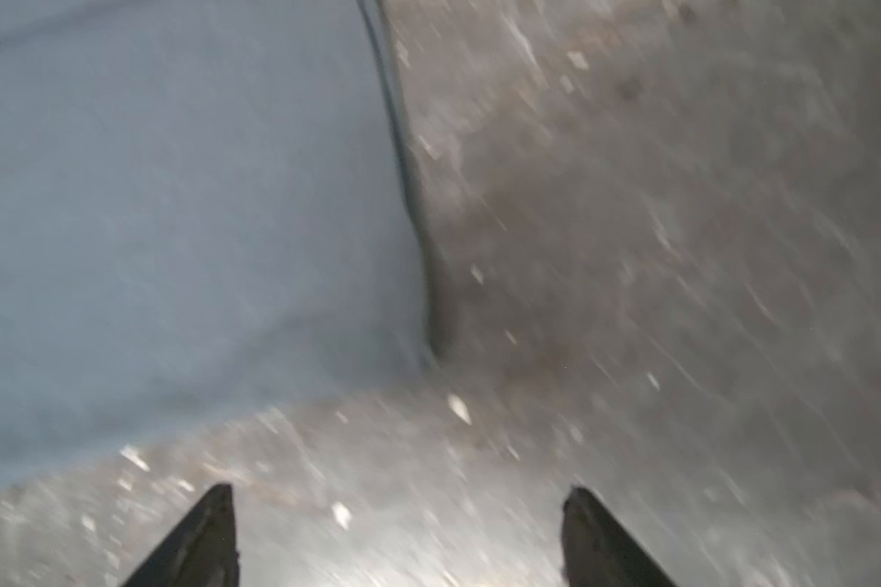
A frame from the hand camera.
If you want to line up with the cloth at (77, 223), is it a left or a right move?
Answer: Left.
how far ahead along the gripper direction is the cloth at (77, 223)
Answer: 11.3 cm forward.
up or down, end-effector frame, gripper line to the cloth at (77, 223), how far
Answer: 0.4 cm up in the tool frame.
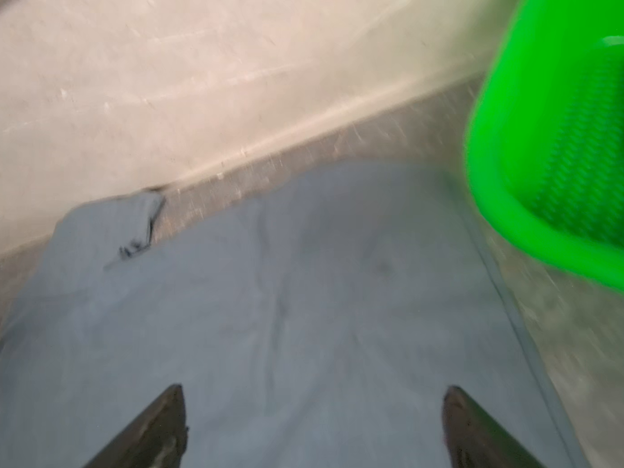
If you want to line up with the green plastic basket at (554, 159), is it a left or a right move?
Answer: Right.
how far ahead along the gripper direction is the cloth at (317, 309)
Answer: 14.6 cm forward.
up or down, end-effector frame, gripper line to the green plastic basket, how far
Answer: 2.5 cm up in the tool frame.
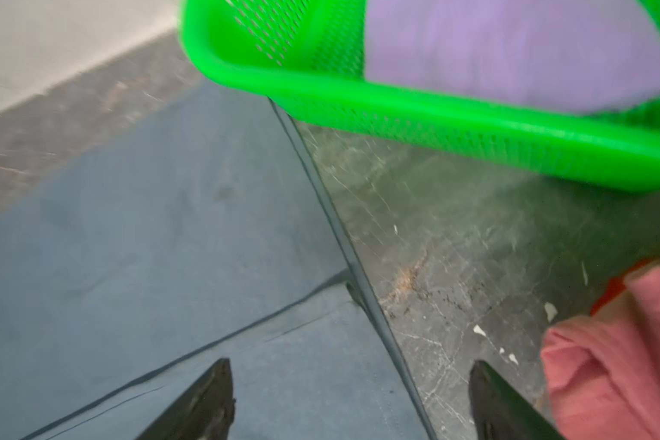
If you want to line up with the green plastic basket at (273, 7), is it a left or a right move?
Answer: Left.
how far ahead along the gripper direction is the cloth at (517, 27)
Answer: 17.4 cm forward.
up or down, end-effector frame, gripper line to the green plastic basket, how far
Answer: 11.8 cm up in the tool frame.
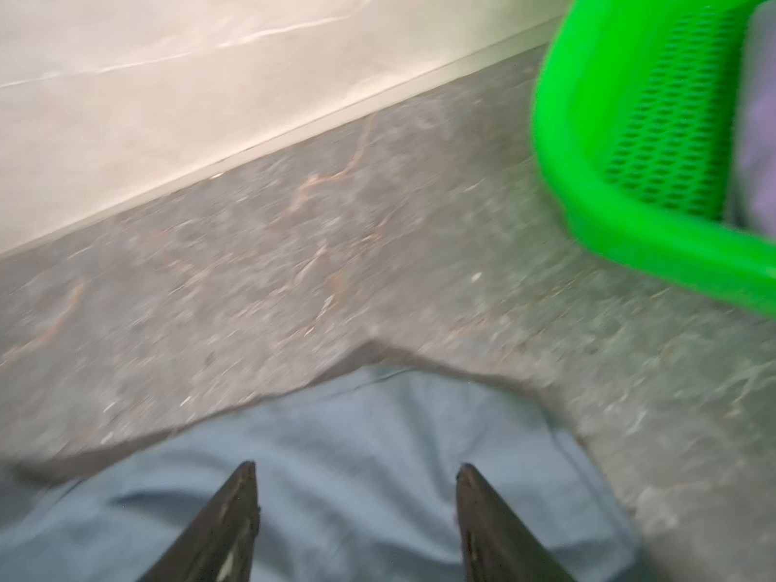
If you want to line up with the green plastic basket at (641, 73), is it a left or a right move?
Answer: Right.
how far ahead along the gripper direction is the green plastic basket
Answer: 19.4 cm forward.
up or down, end-effector frame, gripper line to the green plastic basket, how far
Answer: 11.1 cm up in the tool frame.
